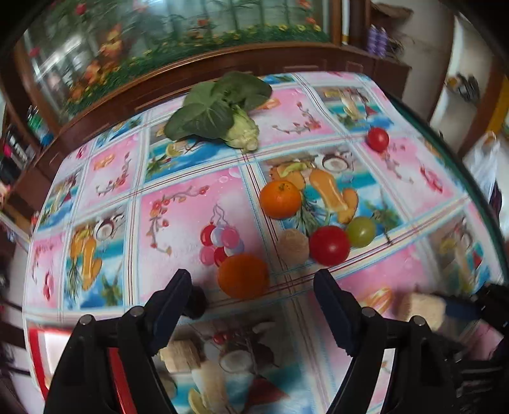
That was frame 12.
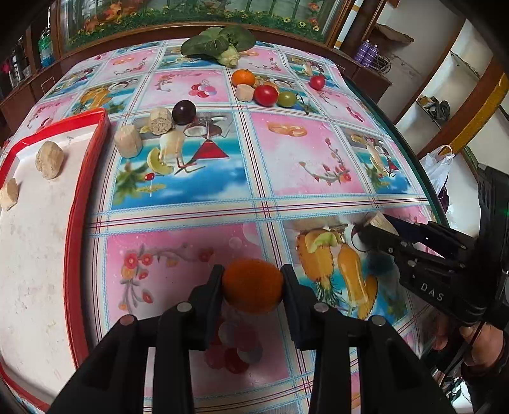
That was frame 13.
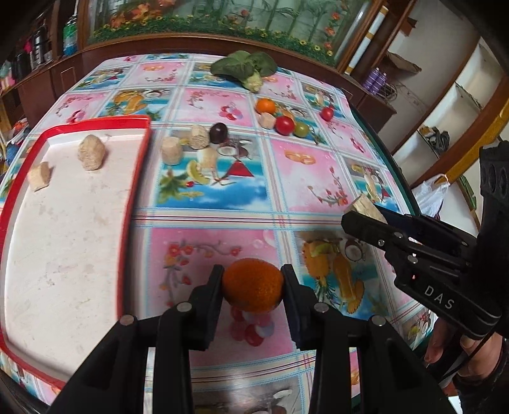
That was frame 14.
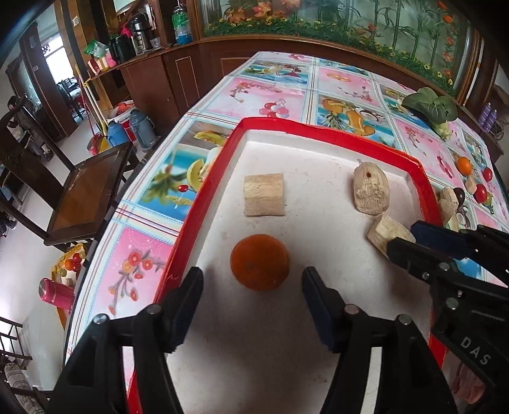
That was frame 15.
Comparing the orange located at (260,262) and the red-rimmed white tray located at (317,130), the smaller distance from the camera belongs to the orange.
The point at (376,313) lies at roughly 10.7 centimeters from the camera.
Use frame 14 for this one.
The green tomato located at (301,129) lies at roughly 28.3 centimeters from the camera.
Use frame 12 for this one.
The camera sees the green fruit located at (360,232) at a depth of 13.5 centimeters.
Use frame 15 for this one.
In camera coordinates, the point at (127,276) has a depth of 12.4 centimeters.
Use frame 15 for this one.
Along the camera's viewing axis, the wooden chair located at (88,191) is 53.0 centimeters out.
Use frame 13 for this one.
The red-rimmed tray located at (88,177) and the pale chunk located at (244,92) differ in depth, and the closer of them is the red-rimmed tray.
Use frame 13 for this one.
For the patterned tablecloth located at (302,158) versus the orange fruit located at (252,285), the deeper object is the patterned tablecloth.
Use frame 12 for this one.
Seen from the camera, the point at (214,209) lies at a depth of 18.3 centimeters.
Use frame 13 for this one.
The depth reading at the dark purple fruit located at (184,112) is 17.0 centimeters.
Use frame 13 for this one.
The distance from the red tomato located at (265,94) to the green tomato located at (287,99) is 3.3 centimeters.
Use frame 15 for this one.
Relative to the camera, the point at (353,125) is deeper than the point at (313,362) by 11.8 centimeters.
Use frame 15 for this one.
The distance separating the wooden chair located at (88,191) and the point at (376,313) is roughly 82.5 centimeters.
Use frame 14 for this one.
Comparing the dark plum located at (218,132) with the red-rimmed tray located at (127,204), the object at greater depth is the dark plum.
